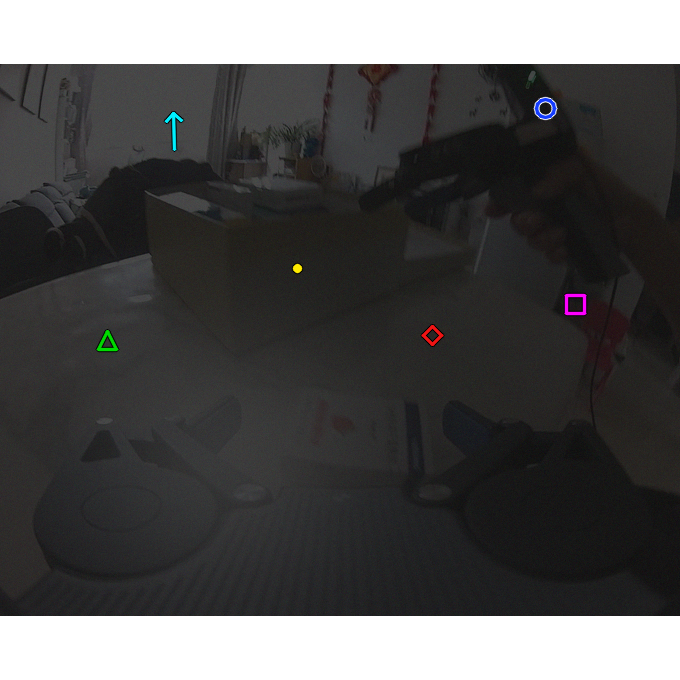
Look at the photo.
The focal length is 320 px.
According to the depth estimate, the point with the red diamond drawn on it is 13 inches from the camera.
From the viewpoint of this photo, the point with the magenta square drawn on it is 59 inches away.
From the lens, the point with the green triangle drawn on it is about 10 inches away.
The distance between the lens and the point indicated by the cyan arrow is 129 inches.
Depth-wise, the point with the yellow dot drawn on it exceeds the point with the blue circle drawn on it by 5 inches.
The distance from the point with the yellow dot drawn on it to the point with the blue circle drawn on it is 9 inches.
